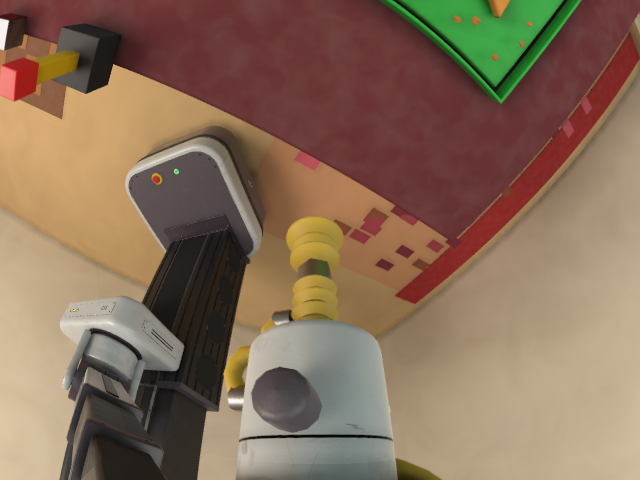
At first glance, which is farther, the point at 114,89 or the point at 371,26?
the point at 114,89

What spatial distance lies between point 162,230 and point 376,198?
0.990 metres

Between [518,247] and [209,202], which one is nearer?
[209,202]

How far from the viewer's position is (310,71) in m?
0.353

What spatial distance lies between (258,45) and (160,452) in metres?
0.490

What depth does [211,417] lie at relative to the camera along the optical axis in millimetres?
1403

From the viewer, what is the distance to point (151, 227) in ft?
3.616

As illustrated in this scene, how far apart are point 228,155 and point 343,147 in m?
0.687

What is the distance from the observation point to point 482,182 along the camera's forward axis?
18.48 inches

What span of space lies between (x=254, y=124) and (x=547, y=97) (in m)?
0.514

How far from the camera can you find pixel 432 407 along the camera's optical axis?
1.413 metres

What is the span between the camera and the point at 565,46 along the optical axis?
28.0 centimetres

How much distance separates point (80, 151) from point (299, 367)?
1.682 metres

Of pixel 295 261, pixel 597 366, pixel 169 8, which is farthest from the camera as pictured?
pixel 597 366

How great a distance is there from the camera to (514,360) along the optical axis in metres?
1.117

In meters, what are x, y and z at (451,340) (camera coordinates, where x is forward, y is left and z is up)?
(1.540, -0.801, -0.612)

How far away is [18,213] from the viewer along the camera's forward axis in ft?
4.173

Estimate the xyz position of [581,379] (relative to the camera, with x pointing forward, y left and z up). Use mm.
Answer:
(757, -1131, -604)

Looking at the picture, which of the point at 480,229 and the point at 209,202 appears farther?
the point at 480,229

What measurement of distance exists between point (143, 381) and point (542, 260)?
70.53 inches

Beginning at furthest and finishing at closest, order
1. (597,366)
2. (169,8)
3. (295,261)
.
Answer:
(597,366), (169,8), (295,261)

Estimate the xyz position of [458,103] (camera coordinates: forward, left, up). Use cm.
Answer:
(37.7, -21.8, 21.5)

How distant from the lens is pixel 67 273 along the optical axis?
1.389m
